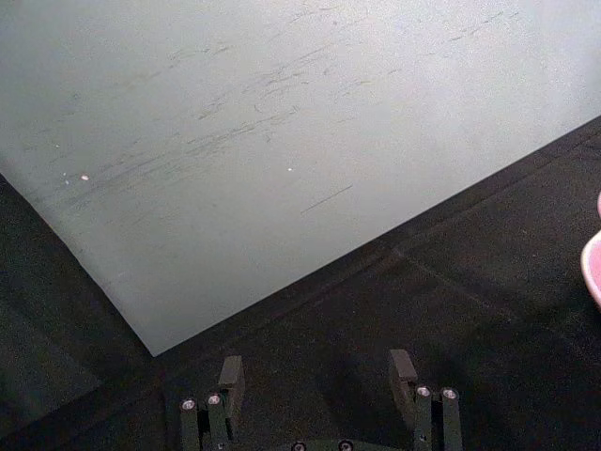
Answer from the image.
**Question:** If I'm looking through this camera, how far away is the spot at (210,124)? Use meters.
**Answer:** The spot at (210,124) sits about 0.629 m away.

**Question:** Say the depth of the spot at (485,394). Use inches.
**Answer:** I'd estimate 9.8 in.

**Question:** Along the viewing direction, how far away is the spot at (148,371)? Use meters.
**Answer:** Somewhere near 0.381 m.

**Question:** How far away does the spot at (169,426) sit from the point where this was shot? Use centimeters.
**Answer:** That's 30.8 cm.

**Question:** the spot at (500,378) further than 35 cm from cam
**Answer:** nope

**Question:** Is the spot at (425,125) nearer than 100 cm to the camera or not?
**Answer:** yep

